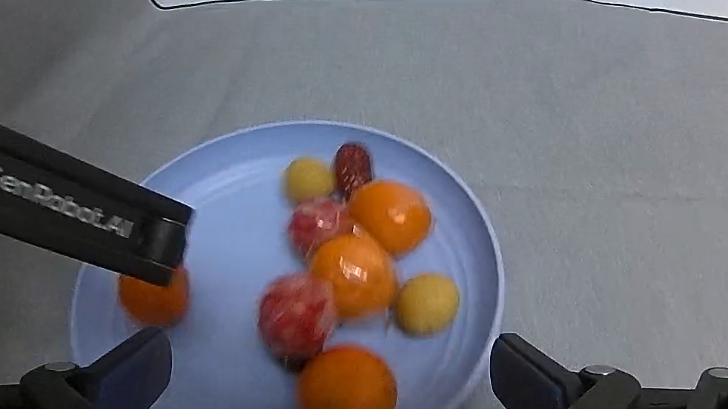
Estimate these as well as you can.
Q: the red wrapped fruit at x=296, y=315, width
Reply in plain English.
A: The physical width of the red wrapped fruit at x=296, y=315 comes out to 3.0 cm.
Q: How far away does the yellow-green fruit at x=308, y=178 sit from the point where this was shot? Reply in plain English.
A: The yellow-green fruit at x=308, y=178 sits 28.6 cm from the camera.
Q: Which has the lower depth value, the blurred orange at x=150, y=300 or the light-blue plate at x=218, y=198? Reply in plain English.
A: Of the blurred orange at x=150, y=300 and the light-blue plate at x=218, y=198, the lower depth value goes to the blurred orange.
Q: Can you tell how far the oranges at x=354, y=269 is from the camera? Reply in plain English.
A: The camera's distance to the oranges at x=354, y=269 comes out to 22.4 cm.
